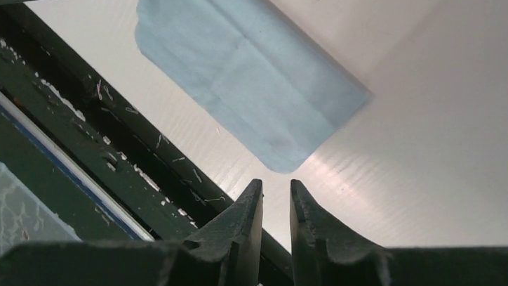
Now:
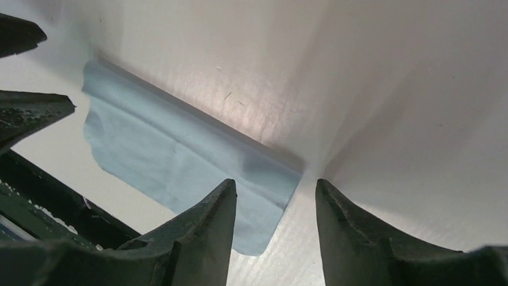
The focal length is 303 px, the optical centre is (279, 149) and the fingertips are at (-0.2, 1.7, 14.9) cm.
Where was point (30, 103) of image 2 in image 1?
out of view
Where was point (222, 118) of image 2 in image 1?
[302, 23]
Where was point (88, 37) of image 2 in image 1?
out of view
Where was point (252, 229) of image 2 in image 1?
[292, 145]
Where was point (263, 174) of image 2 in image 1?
[328, 90]
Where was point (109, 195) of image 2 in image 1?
[138, 83]
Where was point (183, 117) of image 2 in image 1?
[259, 12]
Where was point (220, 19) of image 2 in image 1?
out of view
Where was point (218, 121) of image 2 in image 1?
[296, 26]
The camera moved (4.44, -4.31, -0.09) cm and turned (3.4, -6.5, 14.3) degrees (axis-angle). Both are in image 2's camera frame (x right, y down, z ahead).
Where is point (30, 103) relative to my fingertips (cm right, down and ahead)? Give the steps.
Match in image 1: out of view, so can't triangulate
Estimated depth ≈ 13.9 cm
Right of the camera ≈ -11.6 cm
Down from the camera ≈ -2.2 cm
From the fingertips = (right, down, depth) - fingertips = (-11.6, -2.2, 13.9) - (-0.2, 1.7, 14.9) = (-11.4, -3.9, -1.0) cm
Between the fingers? no
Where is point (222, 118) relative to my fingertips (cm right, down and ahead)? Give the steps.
Match in image 1: (302, 23)
Lens distortion: small
Corrected for the turn = (302, 23) rotated by (-3.4, 6.5, -14.3) degrees = (306, 36)
Disparity in x = 306 - 222 = 84 px
Pixels from centre = 306 - 279 = 27 px
Depth = (focal length × move right - pixels from centre × move ahead) / disparity = (303 × 4.44 - 27 × (-0.09)) / 84 = (1345.32 - (-2.43)) / 84 = 1347.75 / 84 = 16.0 cm
Right of the camera = (x - centre x) × depth / focal length = (222 - 279) × 16.0 / 303 = -3.0 cm
Down from the camera = (y - centre y) × depth / focal length = (118 - 149) × 16.0 / 303 = -1.6 cm
From the fingertips = (right, down, depth) - fingertips = (-3.0, -1.6, 16.0) - (-0.2, 1.7, 14.9) = (-2.8, -3.3, 1.1) cm
Between the fingers? no
